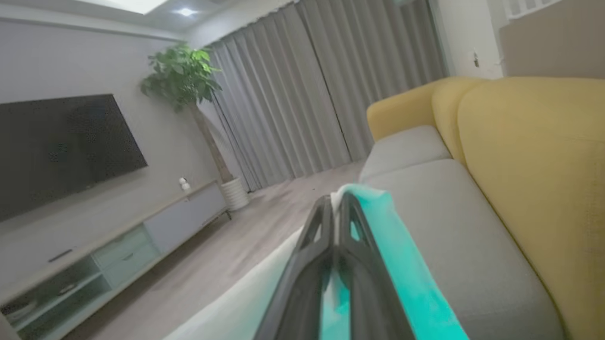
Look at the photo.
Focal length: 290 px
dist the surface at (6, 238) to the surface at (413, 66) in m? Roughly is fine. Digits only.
3.9
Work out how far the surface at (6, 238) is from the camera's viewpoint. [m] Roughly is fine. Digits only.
2.0
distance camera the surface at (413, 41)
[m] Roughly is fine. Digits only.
3.3
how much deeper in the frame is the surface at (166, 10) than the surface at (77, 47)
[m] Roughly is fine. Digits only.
0.8
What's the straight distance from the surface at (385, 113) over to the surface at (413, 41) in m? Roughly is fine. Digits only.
1.2
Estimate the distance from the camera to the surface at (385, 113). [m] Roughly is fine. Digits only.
2.8
